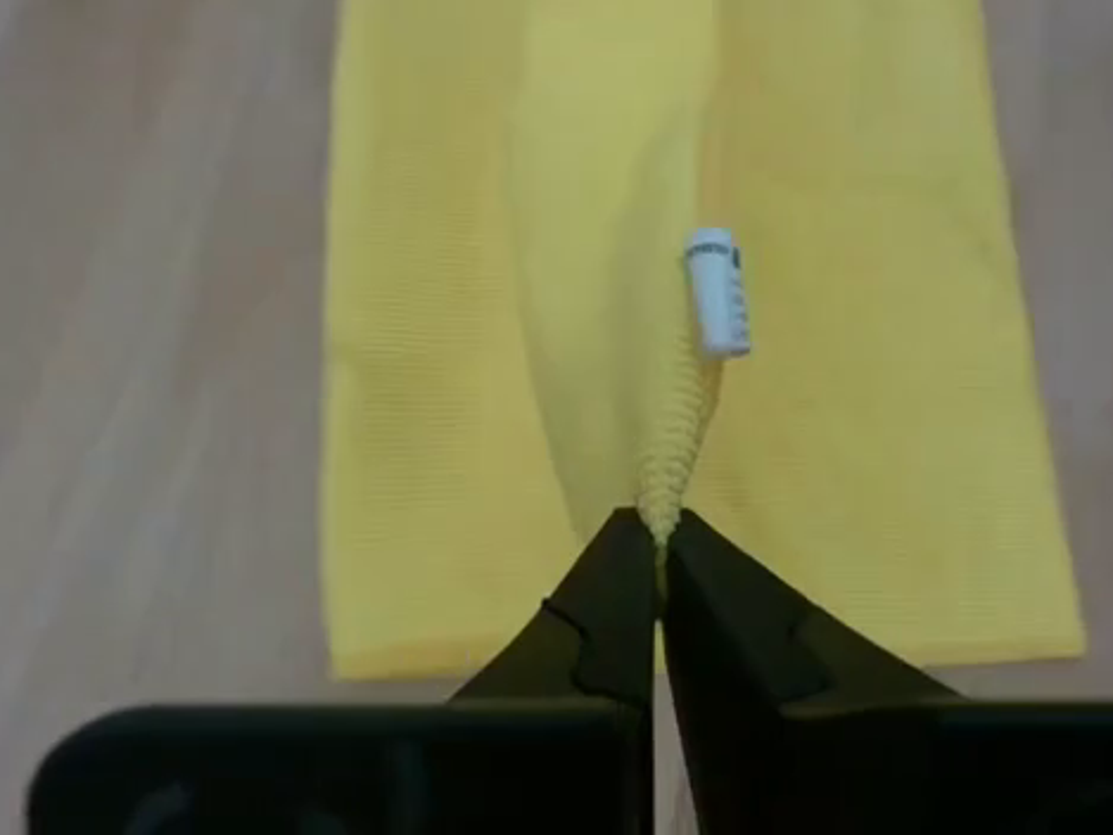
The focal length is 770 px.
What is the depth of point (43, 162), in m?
0.21
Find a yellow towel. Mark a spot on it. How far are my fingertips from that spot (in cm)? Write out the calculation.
Where the fingertips would meet: at (656, 550), depth ≈ 11.0 cm
Yellow towel: at (746, 103), depth ≈ 25.2 cm
Ahead = object depth − fingertip depth = 25.2 − 11.0 = 14.2 cm
Right of the fingertips ≈ 4.3 cm
Down from the fingertips ≈ -12.2 cm
Distance = √(ahead² + right² + down²) = √(14.2² + 4.3² + (-12.2)²) = 19.2 cm
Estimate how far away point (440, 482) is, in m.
0.20
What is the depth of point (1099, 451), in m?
0.24
